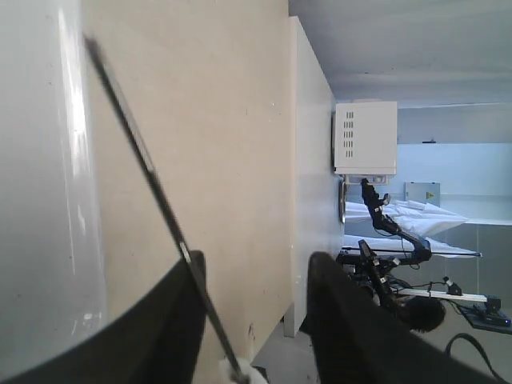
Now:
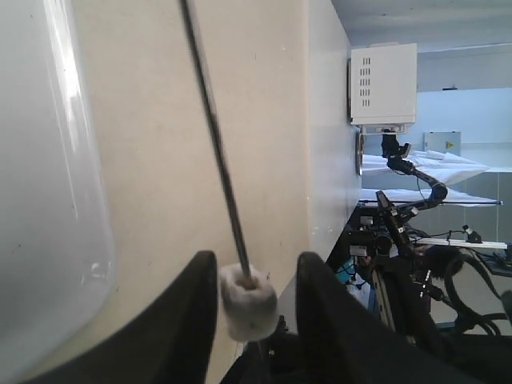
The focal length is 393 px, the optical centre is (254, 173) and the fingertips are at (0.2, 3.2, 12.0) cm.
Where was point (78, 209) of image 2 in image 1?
[75, 259]
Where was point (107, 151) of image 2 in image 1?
[107, 203]
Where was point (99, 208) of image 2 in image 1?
[95, 256]
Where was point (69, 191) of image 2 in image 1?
[68, 242]
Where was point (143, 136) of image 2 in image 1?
[141, 188]
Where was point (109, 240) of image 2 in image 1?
[102, 288]
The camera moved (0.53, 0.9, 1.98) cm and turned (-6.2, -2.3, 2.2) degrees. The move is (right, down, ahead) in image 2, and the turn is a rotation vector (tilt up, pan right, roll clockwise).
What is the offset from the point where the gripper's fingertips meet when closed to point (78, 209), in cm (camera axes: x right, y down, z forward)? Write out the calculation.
In image 1: (75, 259)
Lens distortion: small
Without the rotation = (75, 259) rotated by (6.2, 2.3, -2.2) degrees = (99, 220)
Shift in x = 99 - 78 = 21 px
Pixels from centre = 99 - 254 = -155 px
Depth = (focal length * move right - pixels from centre * move ahead) / shift = (393 * 0.53 - (-155) * 1.98) / 21 = (208.29 - (-306.9)) / 21 = 515.19 / 21 = 24.5 cm
Right of the camera = (x - centre x) * depth / focal length = (78 - 254) * 24.5 / 393 = -11.0 cm
Down from the camera = (y - centre y) * depth / focal length = (209 - 173) * 24.5 / 393 = 2.2 cm
From the fingertips = (right, down, depth) - fingertips = (-11.0, 2.2, 24.5) - (0.2, 3.2, 12.0) = (-11.2, -1.0, 12.5) cm
If I closed now, would that point be between the fingertips? no
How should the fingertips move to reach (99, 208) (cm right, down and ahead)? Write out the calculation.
In image 1: (95, 256)
Lens distortion: small
Without the rotation = (95, 256) rotated by (6.2, 2.3, -2.2) degrees = (118, 217)
Shift in x = 118 - 99 = 19 px
Pixels from centre = 118 - 254 = -136 px
Depth = (focal length * move right - pixels from centre * move ahead) / shift = (393 * 0.53 - (-136) * 1.98) / 19 = (208.29 - (-269.28)) / 19 = 477.57 / 19 = 25.1 cm
Right of the camera = (x - centre x) * depth / focal length = (99 - 254) * 25.1 / 393 = -9.9 cm
Down from the camera = (y - centre y) * depth / focal length = (208 - 173) * 25.1 / 393 = 2.2 cm
From the fingertips = (right, down, depth) - fingertips = (-9.9, 2.2, 25.1) - (0.2, 3.2, 12.0) = (-10.1, -1.0, 13.1) cm
If I closed now, would that point be between the fingertips? no
